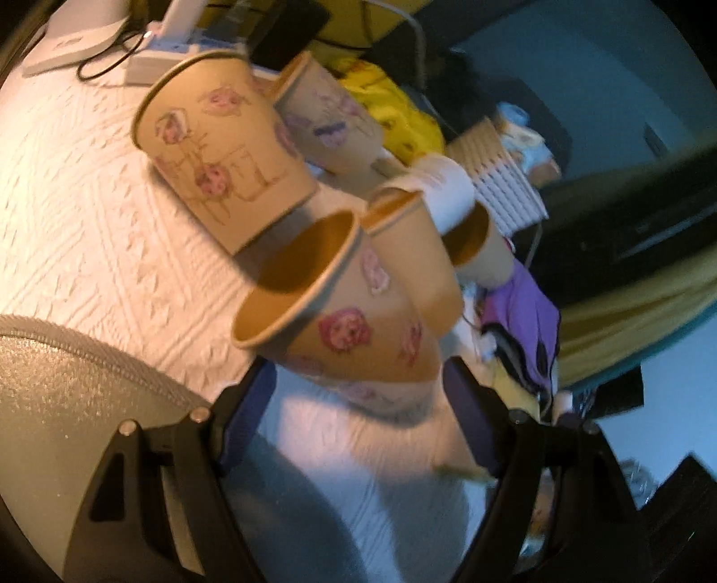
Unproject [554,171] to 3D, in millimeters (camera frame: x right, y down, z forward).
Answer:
(207, -125, 212)

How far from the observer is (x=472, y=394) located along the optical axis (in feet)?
0.27

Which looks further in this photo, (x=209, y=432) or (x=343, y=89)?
(x=343, y=89)

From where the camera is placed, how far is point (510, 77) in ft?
0.81

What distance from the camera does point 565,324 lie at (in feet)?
2.33

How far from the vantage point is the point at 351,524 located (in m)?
0.12

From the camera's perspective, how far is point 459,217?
20.9 cm

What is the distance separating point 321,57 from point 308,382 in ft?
0.91

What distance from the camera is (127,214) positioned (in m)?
0.10

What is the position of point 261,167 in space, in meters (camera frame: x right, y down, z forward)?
(-0.037, -0.047, 0.094)

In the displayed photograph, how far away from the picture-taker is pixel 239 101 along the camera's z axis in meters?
0.09

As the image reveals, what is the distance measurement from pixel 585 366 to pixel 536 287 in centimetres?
65.5

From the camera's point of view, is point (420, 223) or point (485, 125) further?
point (485, 125)

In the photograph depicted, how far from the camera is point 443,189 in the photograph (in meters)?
0.19

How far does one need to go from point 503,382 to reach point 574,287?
77.3cm

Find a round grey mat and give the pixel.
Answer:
(66,403)

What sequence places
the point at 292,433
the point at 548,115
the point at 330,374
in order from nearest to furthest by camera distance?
1. the point at 330,374
2. the point at 292,433
3. the point at 548,115

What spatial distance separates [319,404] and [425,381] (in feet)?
0.19
